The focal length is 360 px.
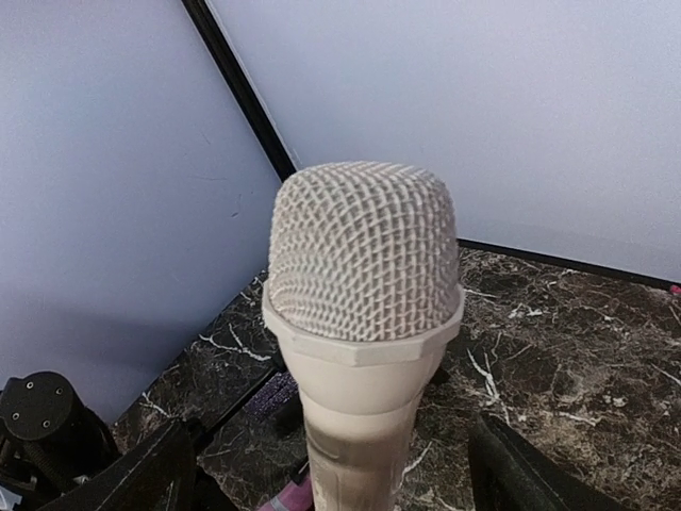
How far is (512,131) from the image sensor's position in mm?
393

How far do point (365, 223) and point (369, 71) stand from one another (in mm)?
481

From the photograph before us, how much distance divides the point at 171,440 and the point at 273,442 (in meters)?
0.39

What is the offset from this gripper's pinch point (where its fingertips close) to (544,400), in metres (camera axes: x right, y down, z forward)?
(0.224, 0.100, 0.226)

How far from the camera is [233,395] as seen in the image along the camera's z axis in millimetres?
509

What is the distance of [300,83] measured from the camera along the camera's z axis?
1.904ft

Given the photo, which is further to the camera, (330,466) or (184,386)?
(184,386)

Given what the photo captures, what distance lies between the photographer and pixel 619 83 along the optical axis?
260mm

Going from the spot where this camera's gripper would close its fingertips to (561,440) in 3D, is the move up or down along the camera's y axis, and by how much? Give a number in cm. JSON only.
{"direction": "down", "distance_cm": 13.0}

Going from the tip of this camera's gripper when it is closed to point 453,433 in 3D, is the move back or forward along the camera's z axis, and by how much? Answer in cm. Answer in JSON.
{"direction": "forward", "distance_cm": 24.7}

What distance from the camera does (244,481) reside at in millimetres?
388

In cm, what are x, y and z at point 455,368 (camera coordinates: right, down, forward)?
(14.8, 13.3, 40.1)

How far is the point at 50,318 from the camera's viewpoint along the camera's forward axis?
50.4 cm

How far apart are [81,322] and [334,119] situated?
57.8 cm

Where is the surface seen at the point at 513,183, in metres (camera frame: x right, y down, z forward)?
(0.246, -0.098, 0.445)

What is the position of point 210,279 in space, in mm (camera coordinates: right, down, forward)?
(-249, 47, 720)

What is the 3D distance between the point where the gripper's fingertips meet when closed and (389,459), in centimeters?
1.8

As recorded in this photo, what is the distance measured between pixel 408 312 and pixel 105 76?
2.205ft

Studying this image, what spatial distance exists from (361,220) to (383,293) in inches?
0.58

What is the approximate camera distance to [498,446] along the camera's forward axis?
77mm

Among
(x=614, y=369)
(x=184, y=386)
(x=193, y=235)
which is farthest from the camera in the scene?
(x=193, y=235)

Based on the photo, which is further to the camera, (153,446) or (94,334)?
(94,334)

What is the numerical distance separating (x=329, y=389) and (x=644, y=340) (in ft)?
1.40

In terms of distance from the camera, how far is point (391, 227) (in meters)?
0.07

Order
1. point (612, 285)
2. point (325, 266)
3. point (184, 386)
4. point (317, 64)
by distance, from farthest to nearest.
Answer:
point (184, 386), point (317, 64), point (612, 285), point (325, 266)

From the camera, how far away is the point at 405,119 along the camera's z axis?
1.624 ft

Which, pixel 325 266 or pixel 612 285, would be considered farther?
pixel 612 285
